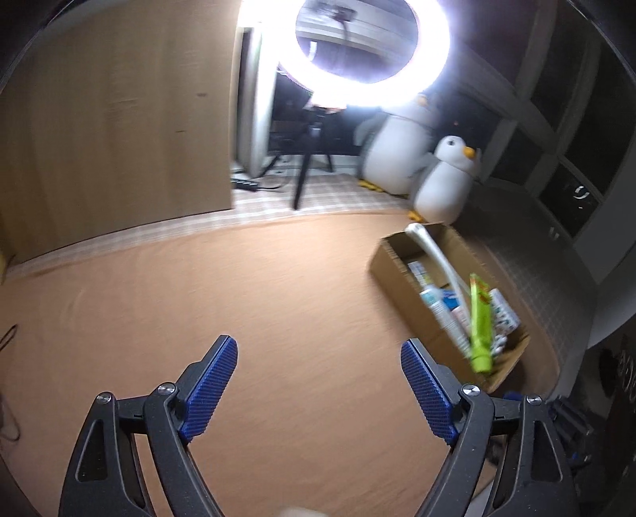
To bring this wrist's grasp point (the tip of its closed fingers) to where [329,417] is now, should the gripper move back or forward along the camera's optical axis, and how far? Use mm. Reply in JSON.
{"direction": "forward", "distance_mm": 99}

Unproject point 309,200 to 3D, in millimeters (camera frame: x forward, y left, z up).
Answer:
(468, 19, 138)

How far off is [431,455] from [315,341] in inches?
8.20

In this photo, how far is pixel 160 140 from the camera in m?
0.280

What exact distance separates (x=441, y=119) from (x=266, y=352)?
560 millimetres

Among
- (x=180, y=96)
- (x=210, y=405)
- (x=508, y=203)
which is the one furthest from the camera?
(x=508, y=203)

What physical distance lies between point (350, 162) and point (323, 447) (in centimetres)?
60.0

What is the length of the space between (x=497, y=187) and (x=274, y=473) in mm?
1271

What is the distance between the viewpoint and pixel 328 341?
28.7 cm

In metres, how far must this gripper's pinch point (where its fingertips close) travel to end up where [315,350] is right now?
0.159

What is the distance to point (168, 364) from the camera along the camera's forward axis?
0.227 metres

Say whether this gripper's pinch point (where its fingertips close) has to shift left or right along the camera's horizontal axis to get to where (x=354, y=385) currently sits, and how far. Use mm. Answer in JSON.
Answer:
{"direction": "right", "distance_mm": 41}

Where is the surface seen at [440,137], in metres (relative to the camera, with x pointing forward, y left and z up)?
(0.445, -0.272, 0.300)

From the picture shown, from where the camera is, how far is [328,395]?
246mm

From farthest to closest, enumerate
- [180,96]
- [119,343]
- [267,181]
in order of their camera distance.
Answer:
[267,181] > [180,96] > [119,343]

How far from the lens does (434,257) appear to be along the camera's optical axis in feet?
1.056

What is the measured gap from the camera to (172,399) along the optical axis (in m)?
0.063

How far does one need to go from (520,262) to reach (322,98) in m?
0.648

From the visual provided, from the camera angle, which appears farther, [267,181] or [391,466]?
[267,181]

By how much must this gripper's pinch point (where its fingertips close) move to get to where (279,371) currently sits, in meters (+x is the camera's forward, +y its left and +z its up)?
(0.123, 0.044, -0.077)

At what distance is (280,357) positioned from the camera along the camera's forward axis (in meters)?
0.264

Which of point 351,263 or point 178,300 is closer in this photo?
point 178,300

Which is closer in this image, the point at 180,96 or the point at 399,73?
the point at 180,96

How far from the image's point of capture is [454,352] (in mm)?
244

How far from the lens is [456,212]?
449mm

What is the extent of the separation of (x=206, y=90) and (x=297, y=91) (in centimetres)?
17.8

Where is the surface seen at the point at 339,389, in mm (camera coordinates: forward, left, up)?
(252, -22, -134)
